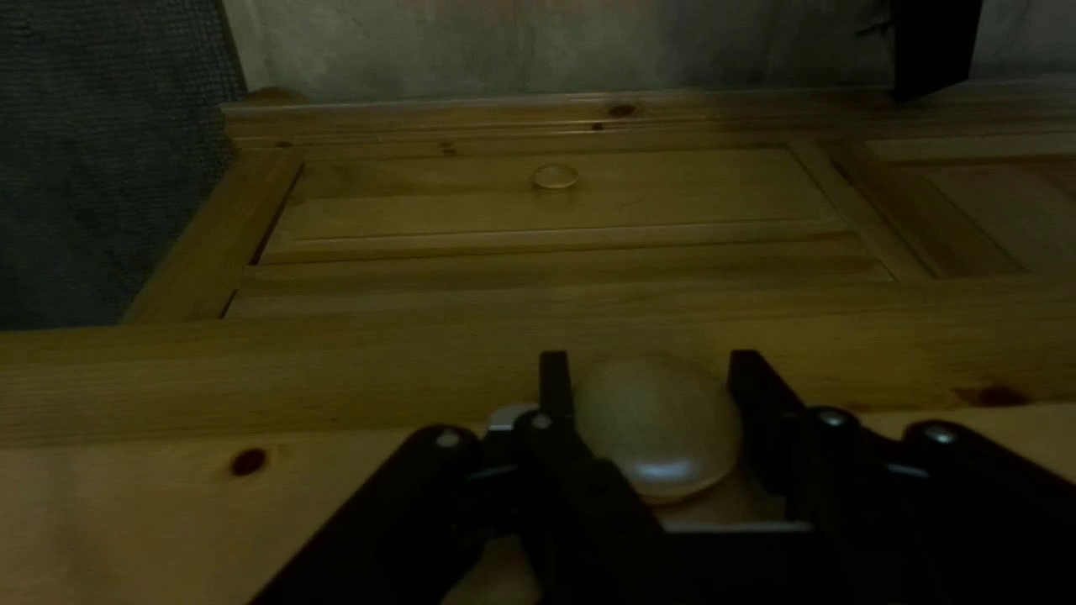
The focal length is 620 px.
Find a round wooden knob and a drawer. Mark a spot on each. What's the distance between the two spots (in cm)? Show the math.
Round wooden knob: at (555, 175), depth ≈ 60.9 cm
Drawer: at (454, 204), depth ≈ 57.9 cm
Gap in the image plane ≈ 10.1 cm
Depth gap = 60.9 - 57.9 = 3.0 cm
Total distance = sqrt(gap in the image plane^2 + depth gap^2) = sqrt(10.1^2 + 3.0^2) = 10.5 cm
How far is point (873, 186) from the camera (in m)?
0.607
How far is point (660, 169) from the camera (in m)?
0.631
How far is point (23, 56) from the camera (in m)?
0.682
